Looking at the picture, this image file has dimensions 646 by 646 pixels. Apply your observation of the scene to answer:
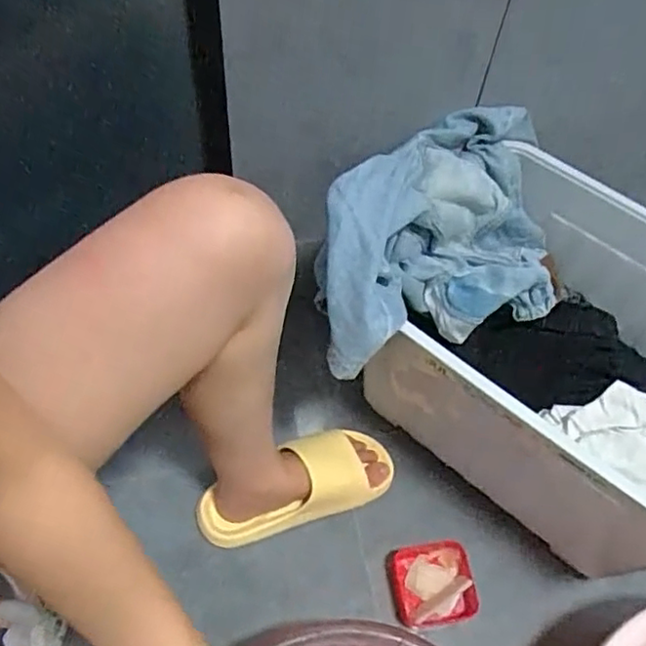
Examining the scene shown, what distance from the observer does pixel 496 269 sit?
26.58 inches

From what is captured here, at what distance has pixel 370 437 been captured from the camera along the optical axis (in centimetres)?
81.6

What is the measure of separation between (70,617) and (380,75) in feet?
2.350

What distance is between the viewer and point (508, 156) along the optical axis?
74.4cm

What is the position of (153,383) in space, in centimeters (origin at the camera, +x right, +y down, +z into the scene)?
(-12.9, 4.6, 47.1)

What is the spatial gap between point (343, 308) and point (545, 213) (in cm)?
34.7

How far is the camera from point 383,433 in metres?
0.832

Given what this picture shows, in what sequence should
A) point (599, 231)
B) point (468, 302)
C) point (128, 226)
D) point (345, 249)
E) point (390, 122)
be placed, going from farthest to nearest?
point (390, 122), point (599, 231), point (468, 302), point (345, 249), point (128, 226)

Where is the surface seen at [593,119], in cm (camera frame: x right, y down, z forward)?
(36.8, -27.7, 84.0)

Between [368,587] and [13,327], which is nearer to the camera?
[13,327]

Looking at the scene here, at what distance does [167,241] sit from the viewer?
40.9 centimetres

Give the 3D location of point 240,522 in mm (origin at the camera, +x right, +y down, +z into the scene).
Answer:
(-100, 241, 746)

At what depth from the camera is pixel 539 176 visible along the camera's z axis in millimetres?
738

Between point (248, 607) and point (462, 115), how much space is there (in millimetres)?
623

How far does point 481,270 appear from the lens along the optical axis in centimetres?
68.0

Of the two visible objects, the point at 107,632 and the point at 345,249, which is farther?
the point at 345,249

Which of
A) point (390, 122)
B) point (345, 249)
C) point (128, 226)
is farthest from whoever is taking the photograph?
point (390, 122)

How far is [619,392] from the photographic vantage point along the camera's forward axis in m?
0.652

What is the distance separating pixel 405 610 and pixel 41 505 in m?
0.487

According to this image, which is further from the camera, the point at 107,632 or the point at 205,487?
the point at 205,487

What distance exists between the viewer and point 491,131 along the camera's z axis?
71.3 cm

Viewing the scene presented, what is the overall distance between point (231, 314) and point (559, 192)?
0.467 m

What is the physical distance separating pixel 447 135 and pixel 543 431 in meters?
0.360
